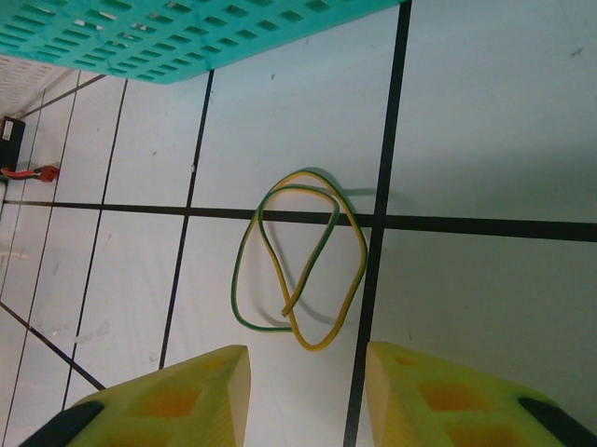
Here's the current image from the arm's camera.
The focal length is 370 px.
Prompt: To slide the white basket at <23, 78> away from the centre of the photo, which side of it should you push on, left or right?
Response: right

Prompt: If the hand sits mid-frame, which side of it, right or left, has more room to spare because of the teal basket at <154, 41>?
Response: right

